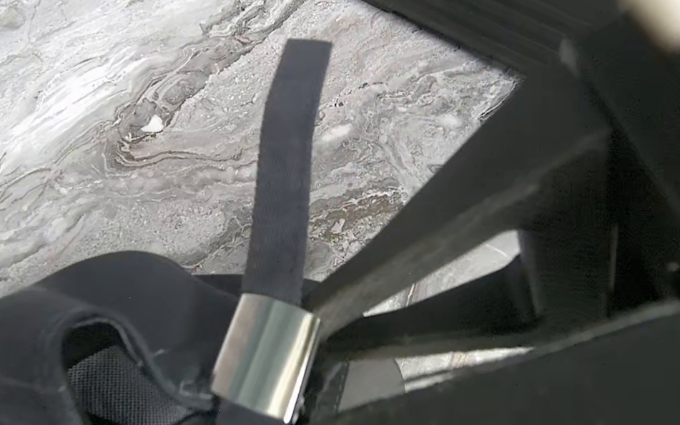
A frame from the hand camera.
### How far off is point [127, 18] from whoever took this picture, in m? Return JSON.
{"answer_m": 0.518}

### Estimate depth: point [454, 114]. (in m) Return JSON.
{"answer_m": 0.495}

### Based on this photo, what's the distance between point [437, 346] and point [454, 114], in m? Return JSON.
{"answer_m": 0.398}

